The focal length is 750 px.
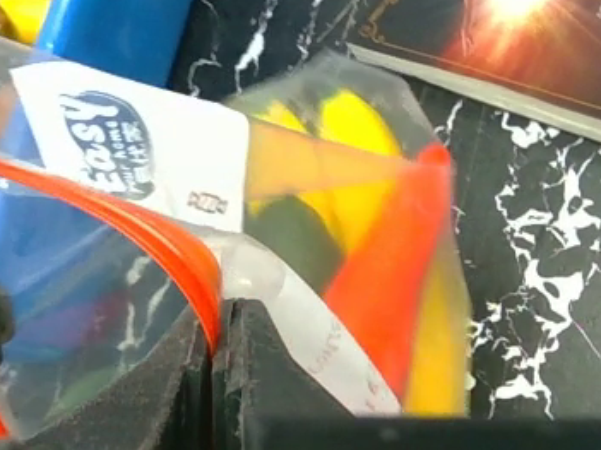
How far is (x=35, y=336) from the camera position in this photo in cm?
16.9

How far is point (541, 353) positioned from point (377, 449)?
0.340 meters

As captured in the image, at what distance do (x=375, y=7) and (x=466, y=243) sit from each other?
14.8 cm

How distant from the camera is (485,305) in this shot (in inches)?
14.59

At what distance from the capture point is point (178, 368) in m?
0.105

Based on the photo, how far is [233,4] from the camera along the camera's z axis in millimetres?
504

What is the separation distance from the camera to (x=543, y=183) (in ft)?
1.230

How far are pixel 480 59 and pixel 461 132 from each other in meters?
0.039

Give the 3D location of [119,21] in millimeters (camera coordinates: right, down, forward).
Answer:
(-110, -123, 443)

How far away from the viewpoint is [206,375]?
12.7 centimetres

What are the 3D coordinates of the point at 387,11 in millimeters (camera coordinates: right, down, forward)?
(49, -122, 426)

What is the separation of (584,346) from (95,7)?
1.030ft

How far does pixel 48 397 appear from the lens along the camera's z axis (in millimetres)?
172

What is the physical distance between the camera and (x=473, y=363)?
365mm

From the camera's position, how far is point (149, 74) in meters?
0.486

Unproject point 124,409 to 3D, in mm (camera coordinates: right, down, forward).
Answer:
(-21, 22, 88)
